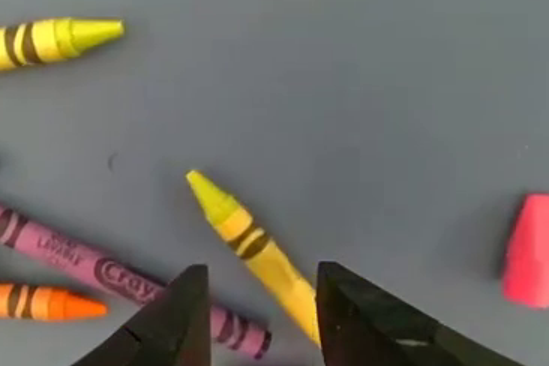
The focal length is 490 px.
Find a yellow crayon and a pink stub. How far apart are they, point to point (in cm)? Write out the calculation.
Yellow crayon: at (44, 41), depth ≈ 10.0 cm
Pink stub: at (537, 254), depth ≈ 10.6 cm
Difference across the image ≈ 11.5 cm
Depth difference = 10.6 - 10.0 = 0.6 cm
Distance = √(difference across the image² + depth difference²) = √(11.5² + 0.6²) = 11.5 cm
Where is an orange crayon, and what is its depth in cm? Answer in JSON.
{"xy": [47, 303], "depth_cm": 12.3}
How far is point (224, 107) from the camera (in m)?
0.11
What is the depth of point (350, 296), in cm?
8.5
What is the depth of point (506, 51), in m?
0.10
